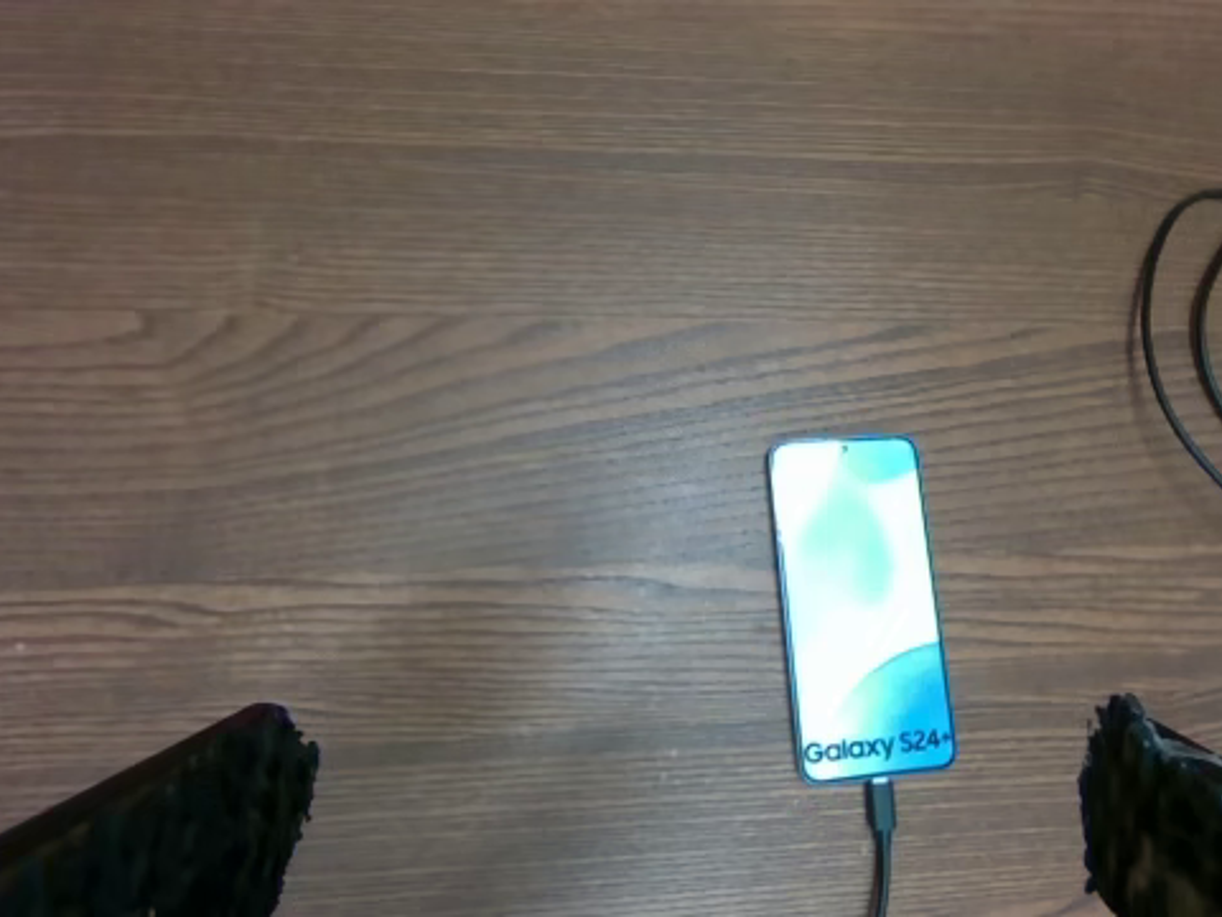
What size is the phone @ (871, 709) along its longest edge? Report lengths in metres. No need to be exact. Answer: 0.16 metres
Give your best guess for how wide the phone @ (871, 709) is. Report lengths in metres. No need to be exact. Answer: 0.07 metres
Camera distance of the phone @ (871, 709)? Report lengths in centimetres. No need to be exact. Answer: 38 centimetres
